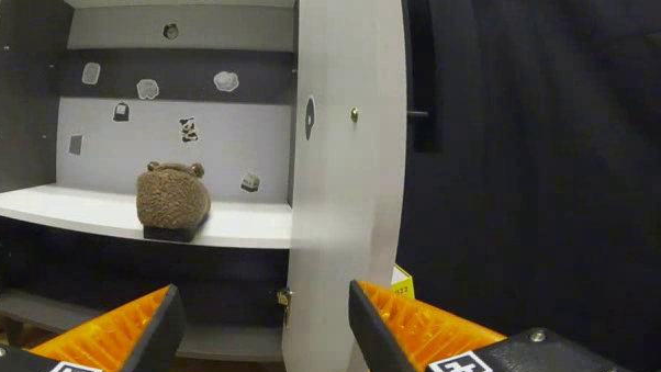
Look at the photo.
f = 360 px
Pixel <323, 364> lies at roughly 23.2 cm from the camera.
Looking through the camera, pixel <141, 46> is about 59.3 cm away.
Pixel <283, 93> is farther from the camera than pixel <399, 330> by 57.0 cm.
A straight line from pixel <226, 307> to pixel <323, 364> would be 38.9 cm long.
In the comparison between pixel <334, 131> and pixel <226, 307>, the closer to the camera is pixel <334, 131>.
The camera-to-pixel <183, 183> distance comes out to 34.6 cm.
